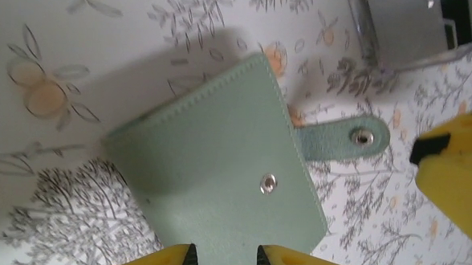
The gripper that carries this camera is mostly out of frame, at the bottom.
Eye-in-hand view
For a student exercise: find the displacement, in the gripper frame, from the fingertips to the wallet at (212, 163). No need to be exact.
Move the gripper 0.01 m left, 0.01 m up and 0.04 m forward.
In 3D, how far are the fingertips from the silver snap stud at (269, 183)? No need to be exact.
My estimate: 0.05 m.
